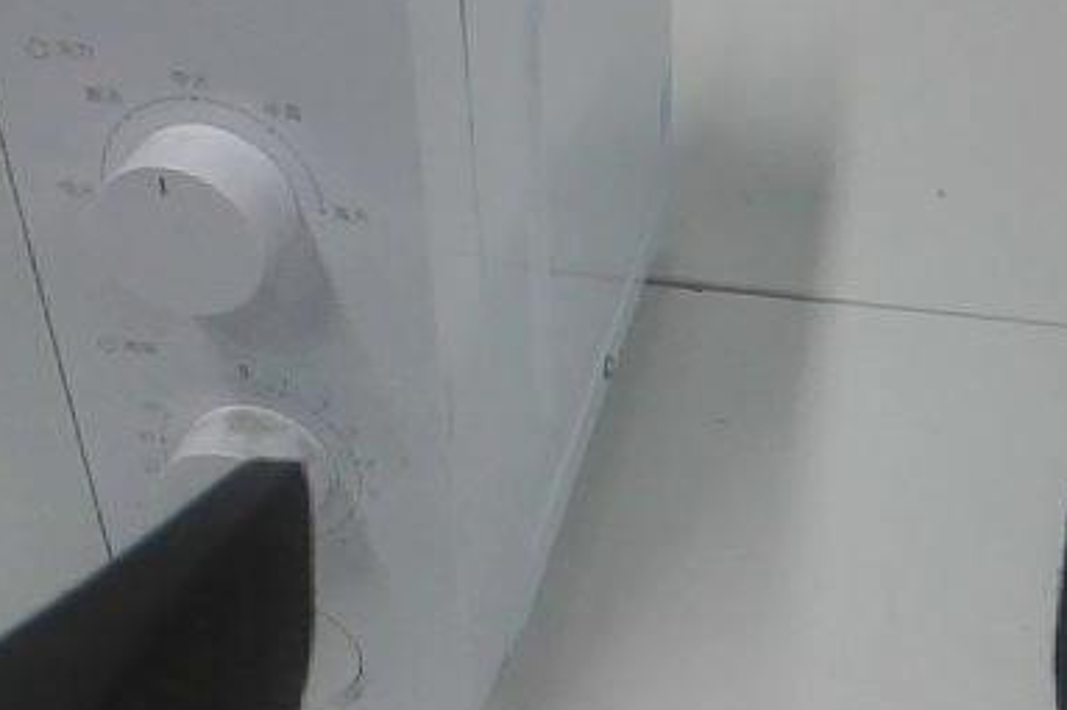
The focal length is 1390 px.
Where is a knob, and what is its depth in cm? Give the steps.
Location: (196, 215)
Opposite edges: (138, 294), (250, 145)
Apparent span = sqrt((250 - 138)**2 + (294 - 145)**2) = 186 px
Physical span ~ 4.0 cm
Distance = focal length * physical span / apparent span = 1390 * 4.0 / 186 = 29.9 cm
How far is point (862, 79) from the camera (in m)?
0.745
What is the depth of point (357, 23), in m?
0.269
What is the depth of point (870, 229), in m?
0.617
